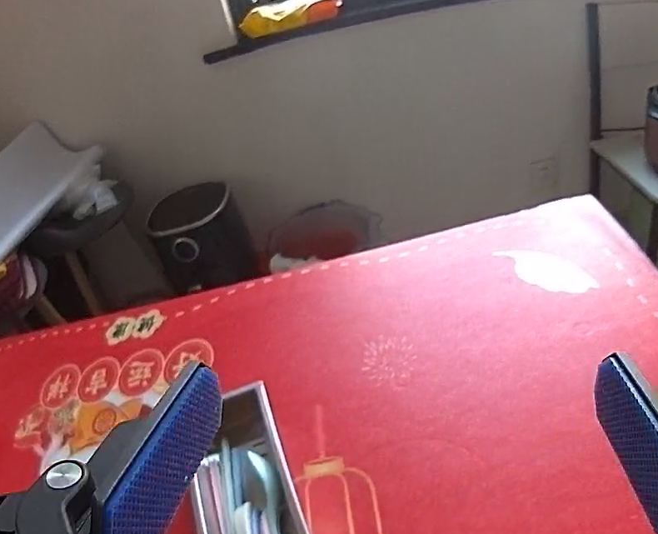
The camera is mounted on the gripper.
(1) Say the depth of the surface at (218,277). (Unit: cm) Tell me briefly.
Solution: The surface at (218,277) appears at a camera distance of 131.0cm.
(2) I need to know which of the surface at (312,52) and the surface at (331,451) is farther from the camera. Answer in a sentence.
Solution: Between the surface at (312,52) and the surface at (331,451), the one lying at greater depth is the surface at (312,52).
(3) farther from camera: the surface at (186,527) or the surface at (302,309)? Answer in a sentence.
Solution: Of the surface at (186,527) and the surface at (302,309), the camera is farther from the surface at (302,309).
(4) Let me know the depth of the surface at (632,499). (Unit: cm) Tell me briefly.
Solution: The camera depth at the surface at (632,499) is 34.3cm.
(5) How far away does the surface at (270,526) sit from the point where this was shot, in cm? Answer in a sentence.
Solution: From the viewpoint of this photo, the surface at (270,526) is 40.5cm away.
